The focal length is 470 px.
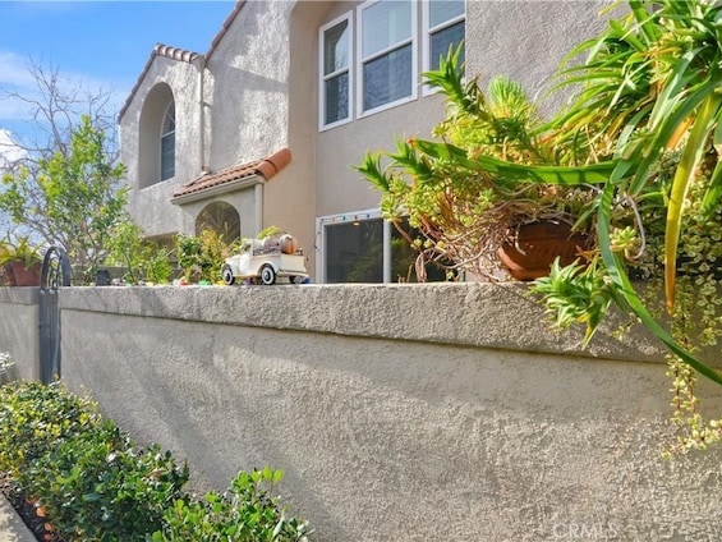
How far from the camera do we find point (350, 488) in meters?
2.57

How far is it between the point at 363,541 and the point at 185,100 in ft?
36.8

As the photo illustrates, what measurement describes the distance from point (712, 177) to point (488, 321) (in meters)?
0.89

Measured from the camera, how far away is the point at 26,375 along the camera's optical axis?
7.91 meters

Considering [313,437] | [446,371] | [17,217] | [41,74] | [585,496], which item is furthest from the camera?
[41,74]

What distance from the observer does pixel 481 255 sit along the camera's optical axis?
2014 mm

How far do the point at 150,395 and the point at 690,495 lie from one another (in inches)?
162

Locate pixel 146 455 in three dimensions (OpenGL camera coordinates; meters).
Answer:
(-1.78, -1.53, -3.84)

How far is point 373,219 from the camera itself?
25.8ft

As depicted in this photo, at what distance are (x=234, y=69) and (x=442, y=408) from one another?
9.53 m

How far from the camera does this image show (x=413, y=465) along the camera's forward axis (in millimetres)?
2281

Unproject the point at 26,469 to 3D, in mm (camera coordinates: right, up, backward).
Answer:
(-3048, -1809, -4191)

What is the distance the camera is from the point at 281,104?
8747 millimetres

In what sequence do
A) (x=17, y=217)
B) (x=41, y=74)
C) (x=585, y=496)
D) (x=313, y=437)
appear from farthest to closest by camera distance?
1. (x=41, y=74)
2. (x=17, y=217)
3. (x=313, y=437)
4. (x=585, y=496)

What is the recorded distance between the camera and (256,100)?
30.5 ft

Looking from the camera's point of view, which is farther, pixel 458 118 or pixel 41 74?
pixel 41 74

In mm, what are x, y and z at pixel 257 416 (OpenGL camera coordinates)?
(-707, -989, -3190)

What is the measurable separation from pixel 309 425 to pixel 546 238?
1.76 metres

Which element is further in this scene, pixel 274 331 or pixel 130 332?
pixel 130 332

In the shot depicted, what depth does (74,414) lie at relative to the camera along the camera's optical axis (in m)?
4.85

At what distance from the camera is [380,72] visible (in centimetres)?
798

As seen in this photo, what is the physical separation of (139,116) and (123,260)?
6022 millimetres

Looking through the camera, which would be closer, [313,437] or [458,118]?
[458,118]
